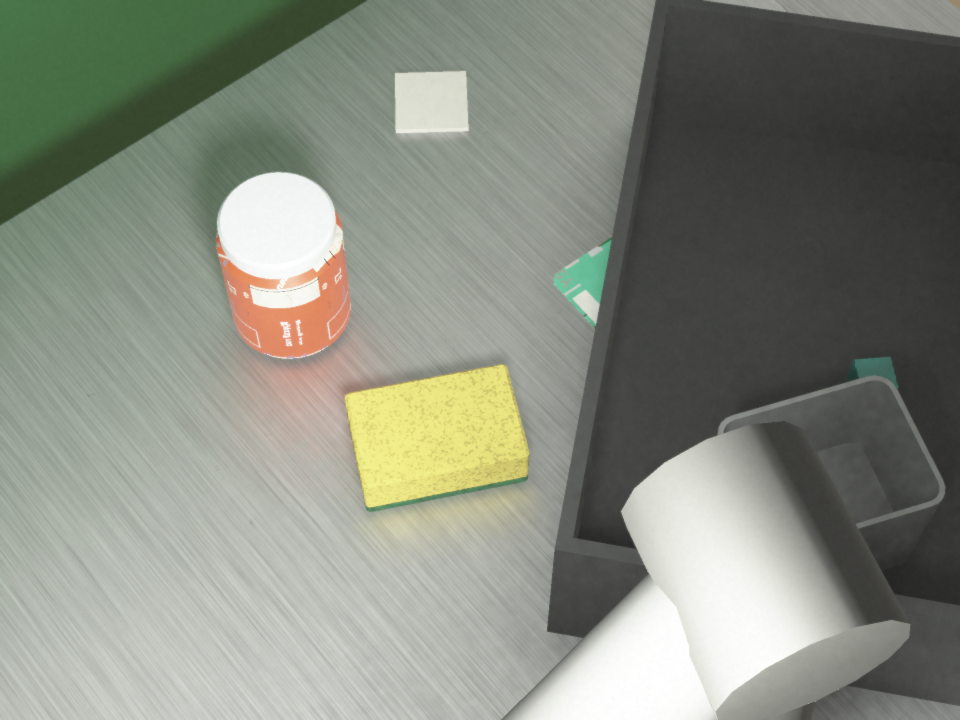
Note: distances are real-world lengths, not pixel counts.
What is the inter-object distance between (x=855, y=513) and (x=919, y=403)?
0.093 metres

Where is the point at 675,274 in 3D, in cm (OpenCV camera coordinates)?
(13.1, -5.7, 113.3)

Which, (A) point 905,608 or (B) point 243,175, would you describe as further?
(B) point 243,175

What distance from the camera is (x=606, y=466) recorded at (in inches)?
41.79

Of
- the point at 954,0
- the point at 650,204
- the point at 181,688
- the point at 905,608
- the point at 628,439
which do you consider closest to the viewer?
the point at 905,608

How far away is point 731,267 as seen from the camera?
113.6 cm

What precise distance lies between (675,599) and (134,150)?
2.541 feet

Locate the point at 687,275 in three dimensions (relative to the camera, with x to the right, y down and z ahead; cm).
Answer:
(13.9, -5.6, 113.3)

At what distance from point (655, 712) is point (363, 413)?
546mm

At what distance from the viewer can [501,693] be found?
99.0 centimetres

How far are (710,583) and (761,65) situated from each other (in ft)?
2.284

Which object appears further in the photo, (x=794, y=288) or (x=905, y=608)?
(x=794, y=288)

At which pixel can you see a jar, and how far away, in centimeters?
[284,264], 101.1 centimeters

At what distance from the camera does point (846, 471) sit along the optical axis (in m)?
1.056

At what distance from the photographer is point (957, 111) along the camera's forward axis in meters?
1.133

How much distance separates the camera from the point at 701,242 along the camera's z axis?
1146 mm

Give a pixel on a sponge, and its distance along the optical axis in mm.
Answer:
[437,437], 1033 mm

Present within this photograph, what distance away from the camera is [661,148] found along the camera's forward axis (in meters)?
1.186

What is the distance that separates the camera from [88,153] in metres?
1.354
